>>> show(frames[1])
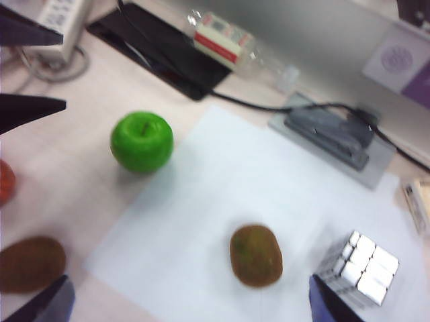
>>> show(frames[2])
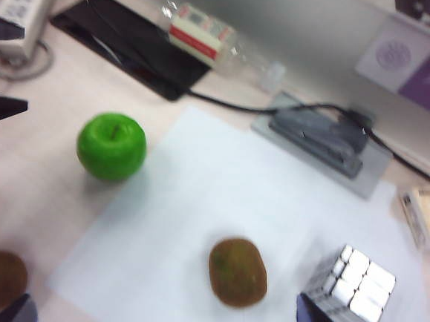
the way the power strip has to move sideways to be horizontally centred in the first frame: right.
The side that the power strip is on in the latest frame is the left.
